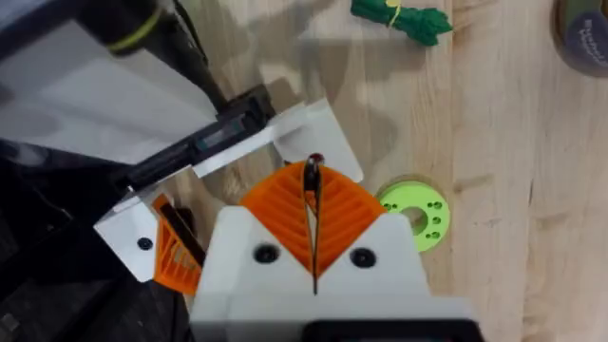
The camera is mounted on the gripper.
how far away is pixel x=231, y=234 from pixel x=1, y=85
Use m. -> Roughly 0.091 m.
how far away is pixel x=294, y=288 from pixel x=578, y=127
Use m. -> Roughly 0.424 m.
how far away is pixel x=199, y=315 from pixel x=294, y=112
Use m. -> Roughly 0.124 m.
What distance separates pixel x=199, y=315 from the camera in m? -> Roughly 0.114 m.
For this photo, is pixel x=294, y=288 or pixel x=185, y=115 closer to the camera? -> Pixel x=294, y=288.
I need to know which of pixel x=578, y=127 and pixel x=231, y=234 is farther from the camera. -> Pixel x=578, y=127.
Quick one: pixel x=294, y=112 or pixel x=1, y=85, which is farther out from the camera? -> Pixel x=294, y=112.
